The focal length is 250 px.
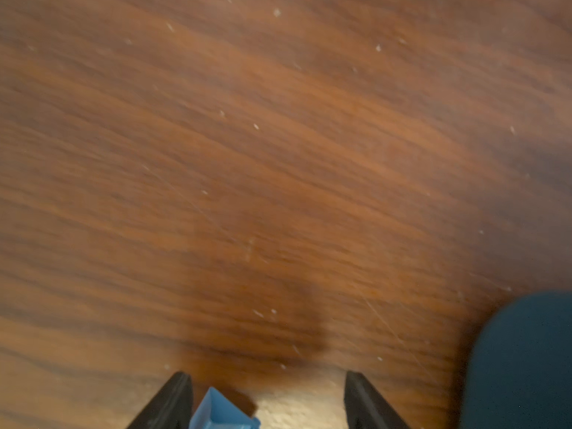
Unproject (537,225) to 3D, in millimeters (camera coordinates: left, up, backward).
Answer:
(-125, -5, -136)

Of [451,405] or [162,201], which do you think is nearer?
[162,201]

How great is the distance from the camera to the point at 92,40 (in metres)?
0.10

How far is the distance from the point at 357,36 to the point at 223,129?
0.245 ft

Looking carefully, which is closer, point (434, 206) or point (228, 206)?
point (228, 206)

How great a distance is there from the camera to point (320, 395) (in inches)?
4.25

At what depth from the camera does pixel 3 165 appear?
0.09m

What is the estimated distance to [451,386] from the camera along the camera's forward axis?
0.398ft

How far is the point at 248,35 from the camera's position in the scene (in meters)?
0.11

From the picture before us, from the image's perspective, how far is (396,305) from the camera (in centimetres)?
11.8

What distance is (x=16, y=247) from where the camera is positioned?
0.286 feet

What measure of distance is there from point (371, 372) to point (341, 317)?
2.8 cm

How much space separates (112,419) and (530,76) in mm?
243

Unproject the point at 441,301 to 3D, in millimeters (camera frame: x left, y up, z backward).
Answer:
(-73, -39, -123)

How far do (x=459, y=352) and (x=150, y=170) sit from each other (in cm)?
16.1

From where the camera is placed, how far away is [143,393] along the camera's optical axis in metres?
0.09

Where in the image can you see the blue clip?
(221, 417)
